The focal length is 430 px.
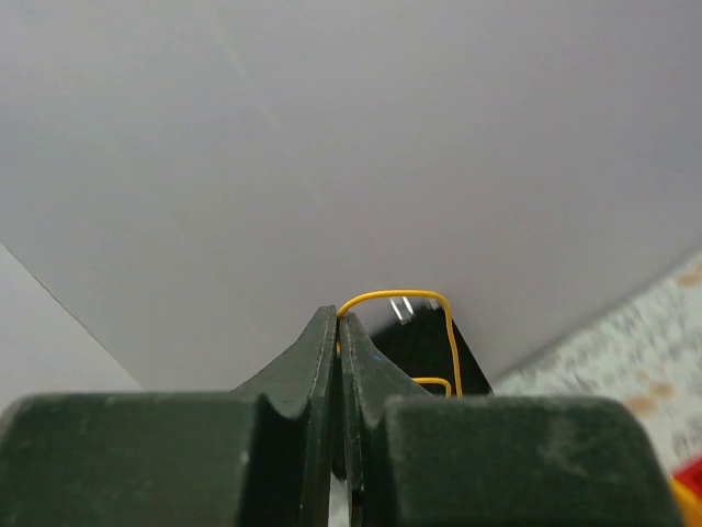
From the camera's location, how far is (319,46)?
55.7cm

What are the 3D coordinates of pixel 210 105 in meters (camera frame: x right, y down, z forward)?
(-0.172, -0.209, 0.555)

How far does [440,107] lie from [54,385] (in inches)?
24.63

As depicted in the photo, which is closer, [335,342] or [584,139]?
[335,342]

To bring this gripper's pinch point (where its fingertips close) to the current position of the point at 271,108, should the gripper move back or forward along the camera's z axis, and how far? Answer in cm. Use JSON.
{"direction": "forward", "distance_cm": 42.0}

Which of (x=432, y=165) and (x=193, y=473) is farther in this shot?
(x=432, y=165)

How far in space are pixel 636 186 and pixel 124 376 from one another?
2.884 feet

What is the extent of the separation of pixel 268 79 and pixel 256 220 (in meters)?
0.19

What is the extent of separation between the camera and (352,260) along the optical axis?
65.9cm

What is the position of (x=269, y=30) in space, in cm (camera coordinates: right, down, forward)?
(-9.3, -30.0, 54.0)

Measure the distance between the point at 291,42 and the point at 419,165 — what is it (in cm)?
24.2

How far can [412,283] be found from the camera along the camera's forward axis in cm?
69.1

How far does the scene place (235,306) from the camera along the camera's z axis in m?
0.65

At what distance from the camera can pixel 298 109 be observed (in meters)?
0.58

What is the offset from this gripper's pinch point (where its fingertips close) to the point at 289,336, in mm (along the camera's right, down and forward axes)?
(-83, 91, 530)

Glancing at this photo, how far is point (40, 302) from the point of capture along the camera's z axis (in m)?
0.57

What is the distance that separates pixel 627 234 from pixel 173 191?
0.75 meters

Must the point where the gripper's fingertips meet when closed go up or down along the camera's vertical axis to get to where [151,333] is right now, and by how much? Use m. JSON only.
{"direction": "down", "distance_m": 0.079}

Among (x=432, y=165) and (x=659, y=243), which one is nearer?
(x=432, y=165)

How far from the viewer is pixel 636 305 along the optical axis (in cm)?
77.0

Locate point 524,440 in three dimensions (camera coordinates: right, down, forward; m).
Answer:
(0.014, 0.013, 0.032)

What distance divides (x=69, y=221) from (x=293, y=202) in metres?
0.30

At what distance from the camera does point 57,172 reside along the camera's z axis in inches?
21.52

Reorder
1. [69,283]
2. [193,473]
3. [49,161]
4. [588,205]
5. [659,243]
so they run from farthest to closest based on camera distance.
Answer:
[659,243] > [588,205] > [69,283] > [49,161] > [193,473]

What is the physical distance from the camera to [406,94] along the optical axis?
59.7 cm

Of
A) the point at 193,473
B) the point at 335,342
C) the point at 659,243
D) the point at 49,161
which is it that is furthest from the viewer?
the point at 659,243

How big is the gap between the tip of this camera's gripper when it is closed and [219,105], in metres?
0.49
